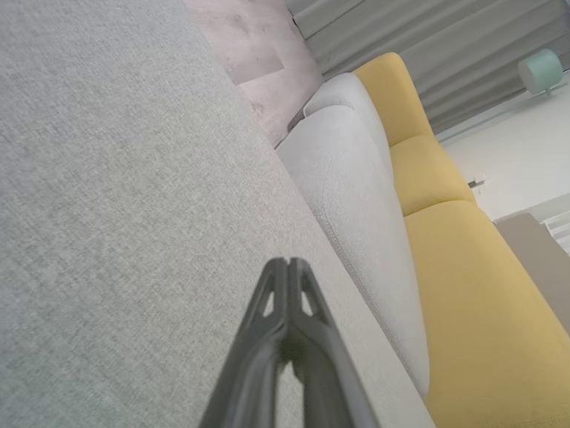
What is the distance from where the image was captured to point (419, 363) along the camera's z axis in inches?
29.18

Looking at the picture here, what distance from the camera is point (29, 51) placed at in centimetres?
15.8

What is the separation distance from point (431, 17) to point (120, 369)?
373.3 centimetres

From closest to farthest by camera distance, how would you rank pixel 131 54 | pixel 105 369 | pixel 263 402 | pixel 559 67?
pixel 263 402 → pixel 105 369 → pixel 131 54 → pixel 559 67

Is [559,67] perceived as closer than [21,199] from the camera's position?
No

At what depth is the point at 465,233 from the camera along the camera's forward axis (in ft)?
4.436

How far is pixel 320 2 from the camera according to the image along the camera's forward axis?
3250 millimetres

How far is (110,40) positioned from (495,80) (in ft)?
12.495

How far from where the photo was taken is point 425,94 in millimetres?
3415

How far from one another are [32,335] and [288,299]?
0.089 m

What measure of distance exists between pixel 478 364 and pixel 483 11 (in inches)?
128.72

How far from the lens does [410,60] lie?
3325 mm

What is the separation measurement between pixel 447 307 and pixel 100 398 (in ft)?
3.612

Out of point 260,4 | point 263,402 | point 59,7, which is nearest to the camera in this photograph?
point 263,402

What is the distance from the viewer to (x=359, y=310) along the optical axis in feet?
1.340

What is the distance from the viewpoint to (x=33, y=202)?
131mm

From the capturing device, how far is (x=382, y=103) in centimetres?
270.8

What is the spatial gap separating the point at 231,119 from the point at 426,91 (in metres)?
3.533

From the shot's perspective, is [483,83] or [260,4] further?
[483,83]

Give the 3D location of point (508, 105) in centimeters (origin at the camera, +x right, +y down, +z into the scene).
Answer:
(196.0, -95.3, 320.2)

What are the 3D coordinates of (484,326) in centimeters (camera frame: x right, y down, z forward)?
(52.7, 29.6, 92.5)

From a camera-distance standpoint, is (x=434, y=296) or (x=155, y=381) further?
(x=434, y=296)

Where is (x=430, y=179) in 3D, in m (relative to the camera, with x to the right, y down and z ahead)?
(0.751, -0.174, 1.875)
